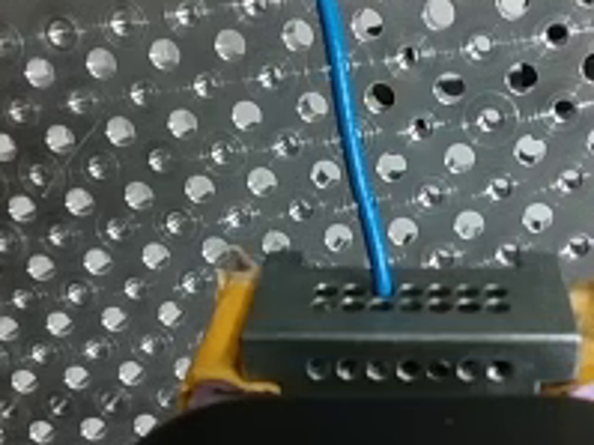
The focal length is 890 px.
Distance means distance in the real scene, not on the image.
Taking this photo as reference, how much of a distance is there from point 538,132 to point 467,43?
0.105 ft

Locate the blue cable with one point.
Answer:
(341, 85)

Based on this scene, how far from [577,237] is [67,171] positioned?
0.16 metres

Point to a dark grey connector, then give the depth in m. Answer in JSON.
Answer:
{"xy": [404, 318], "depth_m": 0.112}

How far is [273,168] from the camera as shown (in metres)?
0.27

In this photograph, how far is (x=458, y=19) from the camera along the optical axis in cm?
24.2

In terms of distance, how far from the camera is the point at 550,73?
23.9 cm

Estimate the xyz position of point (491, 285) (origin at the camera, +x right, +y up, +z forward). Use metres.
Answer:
(0.026, -0.008, 0.117)

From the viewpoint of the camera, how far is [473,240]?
0.26 m

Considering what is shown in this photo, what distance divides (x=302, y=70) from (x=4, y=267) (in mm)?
124

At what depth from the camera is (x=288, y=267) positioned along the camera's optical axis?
127mm

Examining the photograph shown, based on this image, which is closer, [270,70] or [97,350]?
[270,70]

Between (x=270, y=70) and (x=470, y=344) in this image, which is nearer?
(x=470, y=344)

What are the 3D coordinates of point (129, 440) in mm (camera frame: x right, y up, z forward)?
(-58, -77, 321)

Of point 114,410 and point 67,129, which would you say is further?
point 114,410

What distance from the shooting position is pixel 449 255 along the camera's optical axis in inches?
10.49

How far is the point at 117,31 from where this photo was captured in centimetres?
27.0

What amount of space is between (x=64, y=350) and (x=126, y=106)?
9.1 centimetres

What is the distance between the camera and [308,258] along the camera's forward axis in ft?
0.92
